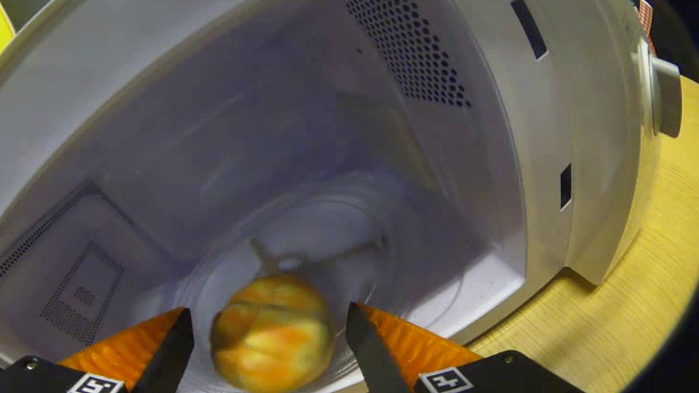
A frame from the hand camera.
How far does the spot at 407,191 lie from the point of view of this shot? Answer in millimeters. 237 mm
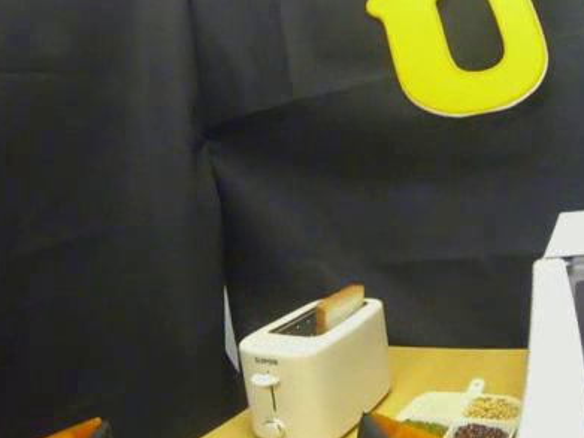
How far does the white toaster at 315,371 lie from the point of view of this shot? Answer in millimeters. 504 mm
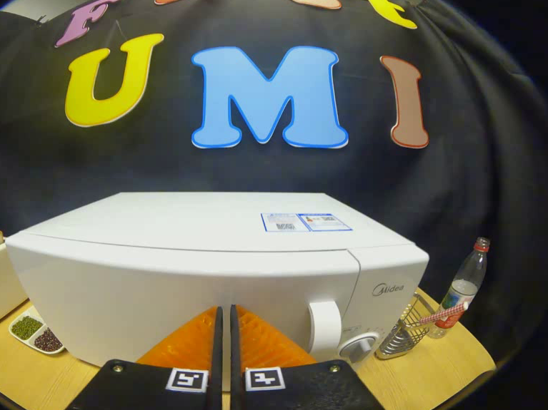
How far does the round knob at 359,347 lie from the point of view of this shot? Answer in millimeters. 164 mm
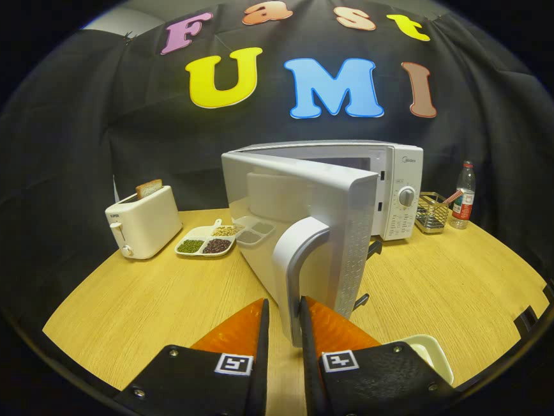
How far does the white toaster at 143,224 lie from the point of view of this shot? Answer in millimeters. 438 mm
